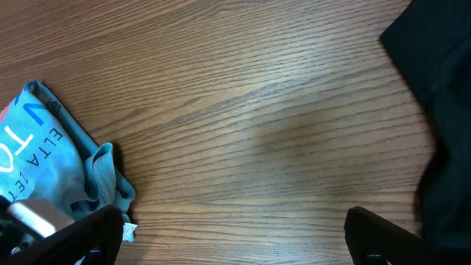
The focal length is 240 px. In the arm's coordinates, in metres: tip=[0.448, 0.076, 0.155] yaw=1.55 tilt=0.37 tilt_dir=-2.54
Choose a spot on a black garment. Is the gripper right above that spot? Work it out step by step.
Black garment: pixel (425, 40)
Going straight down, the gripper lands at: (268, 145)
Error right in the picture ≈ 0.129 m
Error up in the picture ≈ 0.098 m
Picture right, in the arm's axes = (cos(yaw), sin(yaw)) = (cos(1.55), sin(1.55)) = (0.021, 1.000)
Picture up, in the arm's axes = (-sin(yaw), cos(yaw)) = (-1.000, 0.021)
Move = error right × picture right + error up × picture up = 0.129 × (0.021, 1.000) + 0.098 × (-1.000, 0.021) = (-0.095, 0.131) m
Goal = tip + move = (0.448, 0.076) + (-0.095, 0.131) = (0.353, 0.207) m
Length of the move = √((-0.095)² + 0.131²) = 0.162 m
Lined up (within 0.02 m)? 0.162 ≥ 0.02, so no
